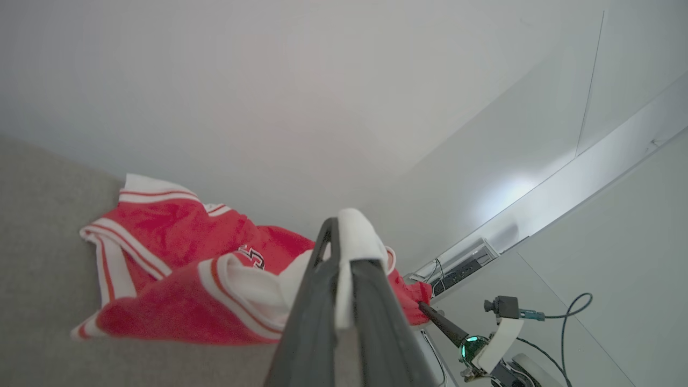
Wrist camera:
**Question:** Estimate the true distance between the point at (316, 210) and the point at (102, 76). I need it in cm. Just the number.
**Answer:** 49.8

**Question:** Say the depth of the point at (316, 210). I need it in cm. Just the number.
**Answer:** 71.4

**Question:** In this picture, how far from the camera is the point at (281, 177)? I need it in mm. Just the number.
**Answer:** 589

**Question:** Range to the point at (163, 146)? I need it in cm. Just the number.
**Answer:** 44.1

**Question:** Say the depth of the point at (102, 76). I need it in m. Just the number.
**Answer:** 0.345

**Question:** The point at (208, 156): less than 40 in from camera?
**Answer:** yes

